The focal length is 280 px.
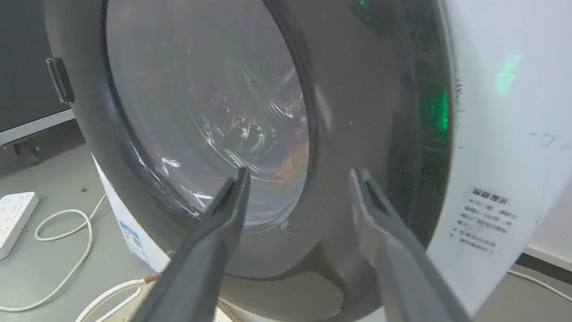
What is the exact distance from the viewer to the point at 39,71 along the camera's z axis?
0.890 meters

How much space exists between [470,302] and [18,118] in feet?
4.039

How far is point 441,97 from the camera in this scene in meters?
0.133

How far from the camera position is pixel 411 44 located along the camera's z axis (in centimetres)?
13.3

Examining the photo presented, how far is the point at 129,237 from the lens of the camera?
0.626 metres

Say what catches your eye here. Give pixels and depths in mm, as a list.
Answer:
- door [361,100]: 160 mm

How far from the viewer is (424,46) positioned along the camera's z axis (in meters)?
0.131

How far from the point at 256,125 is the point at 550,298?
830 millimetres

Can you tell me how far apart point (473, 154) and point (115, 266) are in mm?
778

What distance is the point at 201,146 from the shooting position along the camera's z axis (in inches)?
15.19

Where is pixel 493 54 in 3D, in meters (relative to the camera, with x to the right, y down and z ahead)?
(0.110, -0.056, 0.144)

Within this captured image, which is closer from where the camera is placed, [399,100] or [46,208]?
[399,100]

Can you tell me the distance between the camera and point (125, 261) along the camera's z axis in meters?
0.693

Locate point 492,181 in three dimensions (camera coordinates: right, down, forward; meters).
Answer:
(0.128, 0.013, 0.169)

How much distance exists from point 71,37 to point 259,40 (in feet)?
0.876

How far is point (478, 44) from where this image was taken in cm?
14.6

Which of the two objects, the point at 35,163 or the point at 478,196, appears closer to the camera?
the point at 478,196

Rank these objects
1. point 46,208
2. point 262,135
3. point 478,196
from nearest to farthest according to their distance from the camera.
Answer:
point 478,196, point 262,135, point 46,208
